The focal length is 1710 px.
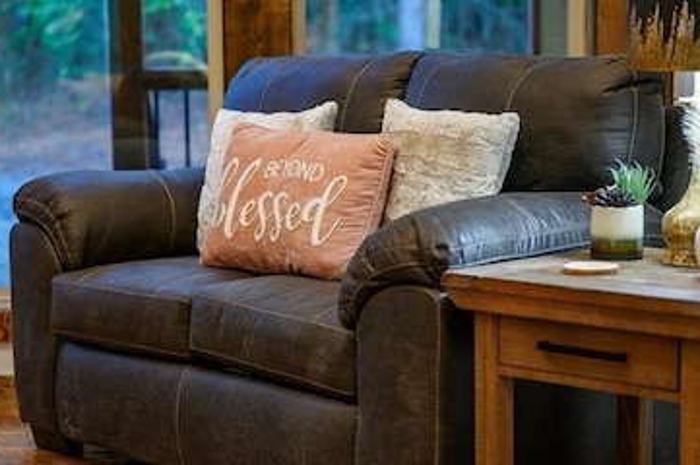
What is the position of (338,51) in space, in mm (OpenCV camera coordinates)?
(-33, -509, 4816)

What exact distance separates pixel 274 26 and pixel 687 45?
1964mm

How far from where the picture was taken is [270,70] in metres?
4.29

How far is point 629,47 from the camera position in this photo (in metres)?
3.08

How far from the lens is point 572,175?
3587 mm

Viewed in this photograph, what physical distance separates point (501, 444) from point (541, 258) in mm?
388

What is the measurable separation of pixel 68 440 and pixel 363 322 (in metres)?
1.24

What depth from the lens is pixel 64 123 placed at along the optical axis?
16.0ft

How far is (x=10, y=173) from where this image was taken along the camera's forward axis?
16.1 feet

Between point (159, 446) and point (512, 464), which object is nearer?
point (512, 464)

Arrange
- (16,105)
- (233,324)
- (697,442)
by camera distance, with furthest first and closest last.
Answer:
(16,105), (233,324), (697,442)

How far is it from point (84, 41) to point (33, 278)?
101 centimetres

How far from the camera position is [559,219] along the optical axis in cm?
334

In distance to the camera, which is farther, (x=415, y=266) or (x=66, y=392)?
(x=66, y=392)

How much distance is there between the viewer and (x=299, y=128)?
154 inches

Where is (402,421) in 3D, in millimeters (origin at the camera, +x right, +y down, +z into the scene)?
(96, 346, 3128)

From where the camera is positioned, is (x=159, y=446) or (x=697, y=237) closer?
(x=697, y=237)

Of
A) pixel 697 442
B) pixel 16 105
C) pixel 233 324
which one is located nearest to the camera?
pixel 697 442

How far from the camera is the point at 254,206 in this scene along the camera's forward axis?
149 inches

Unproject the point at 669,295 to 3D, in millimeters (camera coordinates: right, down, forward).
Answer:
(508, 100, 2720)

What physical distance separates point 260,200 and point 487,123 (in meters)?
0.54

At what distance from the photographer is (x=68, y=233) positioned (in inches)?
158

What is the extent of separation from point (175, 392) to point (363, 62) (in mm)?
924
